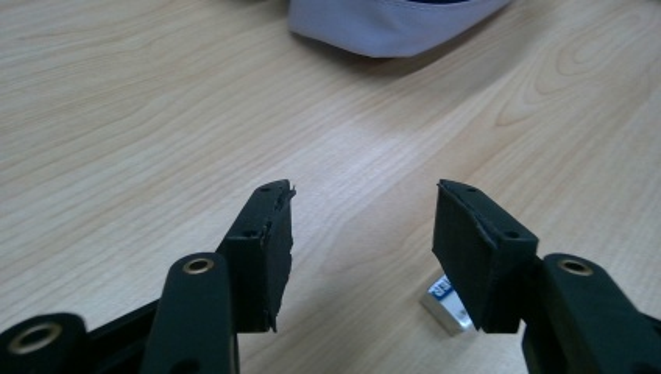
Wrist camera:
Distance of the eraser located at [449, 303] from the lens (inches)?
~4.7 inches
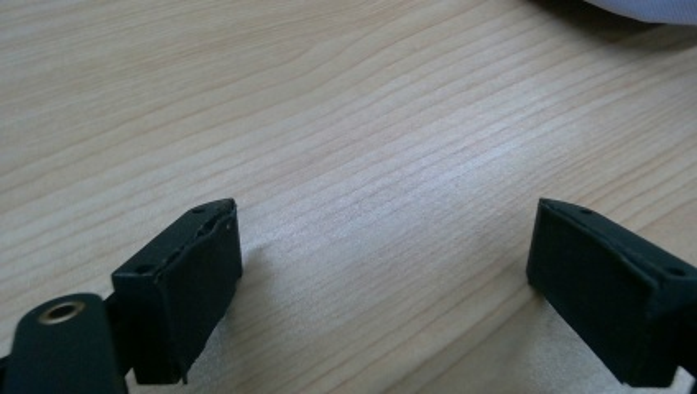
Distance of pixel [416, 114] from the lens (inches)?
~5.0 inches
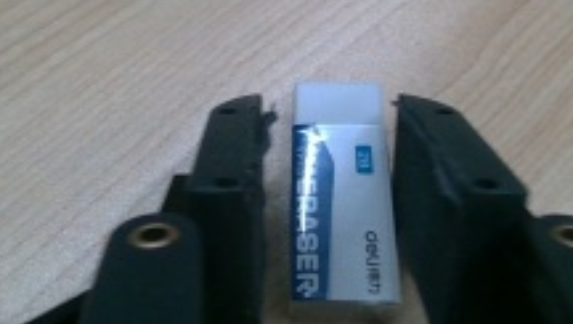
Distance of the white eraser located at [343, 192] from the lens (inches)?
~3.6 inches
